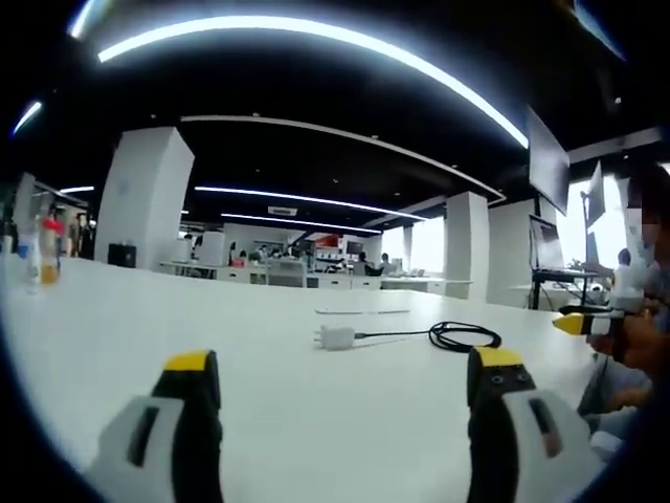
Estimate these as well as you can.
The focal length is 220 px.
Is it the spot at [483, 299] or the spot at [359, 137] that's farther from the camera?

The spot at [483, 299].

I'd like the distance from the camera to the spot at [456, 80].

4.5 feet.

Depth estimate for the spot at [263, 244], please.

18.4 feet.

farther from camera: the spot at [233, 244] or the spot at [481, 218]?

The spot at [233, 244].

